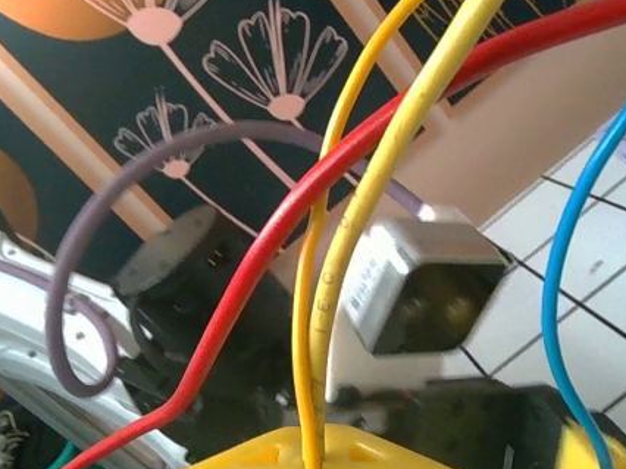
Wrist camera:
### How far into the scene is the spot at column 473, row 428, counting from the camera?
The camera is 8.5 in from the spot at column 473, row 428.

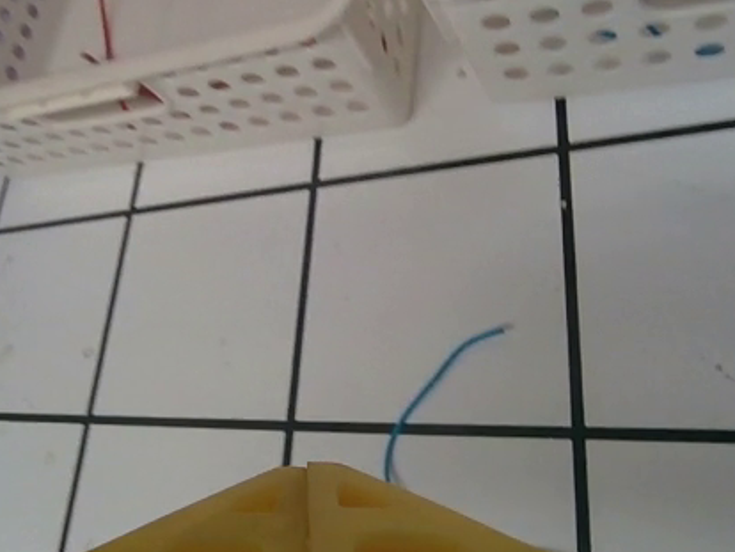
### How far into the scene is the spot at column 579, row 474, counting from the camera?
The camera is 8.6 in from the spot at column 579, row 474.

